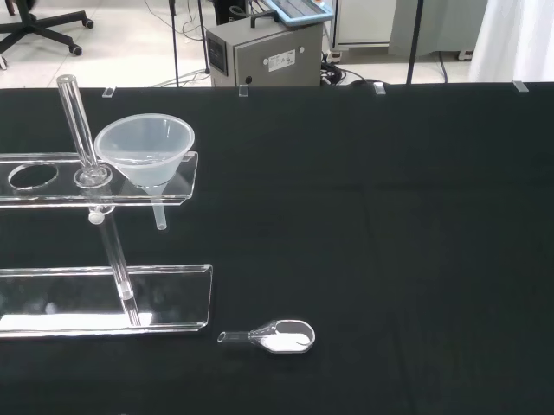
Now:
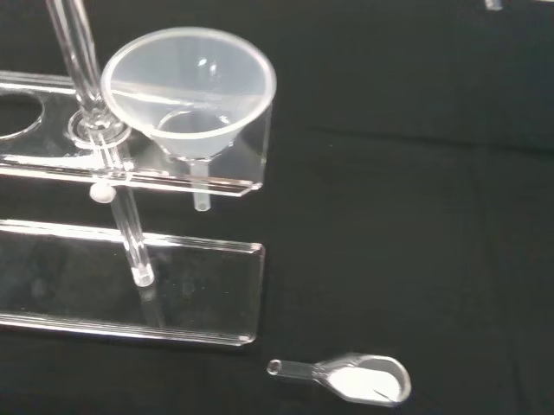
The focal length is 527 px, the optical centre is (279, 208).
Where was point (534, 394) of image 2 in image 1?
[406, 339]
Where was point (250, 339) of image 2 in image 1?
[204, 323]
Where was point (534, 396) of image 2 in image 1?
[406, 340]
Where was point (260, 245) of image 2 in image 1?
[209, 265]
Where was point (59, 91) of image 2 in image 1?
[68, 161]
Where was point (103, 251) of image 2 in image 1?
[99, 281]
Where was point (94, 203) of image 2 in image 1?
[87, 252]
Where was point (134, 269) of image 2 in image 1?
[118, 285]
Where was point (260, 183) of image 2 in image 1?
[191, 194]
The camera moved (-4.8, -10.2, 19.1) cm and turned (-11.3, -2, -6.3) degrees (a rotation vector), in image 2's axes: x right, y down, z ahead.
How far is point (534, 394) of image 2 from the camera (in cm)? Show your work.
Match in image 1: (406, 339)
Lens distortion: small
With the camera's turn undone = (406, 339) rotated by (11.3, 2, 6.3) degrees = (412, 247)
Shift in y = 247 − 394 = -147 px
Pixels from centre = 247 − 208 = 39 px
Depth = (focal length × move down − pixels from centre × move ahead) / shift = (527 × (-10.2) − 39 × 19.1) / (-147) = (-5375.4 − 744.9) / (-147) = -6120.3 / (-147) = 41.6 cm
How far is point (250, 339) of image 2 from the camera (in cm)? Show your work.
Match in image 1: (204, 323)
Lens distortion: small
With the camera's turn undone = (204, 323) rotated by (11.3, 2, 6.3) degrees = (218, 210)
Shift in y = 210 − 339 = -129 px
Pixels from centre = 210 − 208 = 2 px
Depth = (focal length × move down − pixels from centre × move ahead) / shift = (527 × (-10.2) − 2 × 19.1) / (-129) = (-5375.4 − 38.2) / (-129) = -5413.6 / (-129) = 42.0 cm
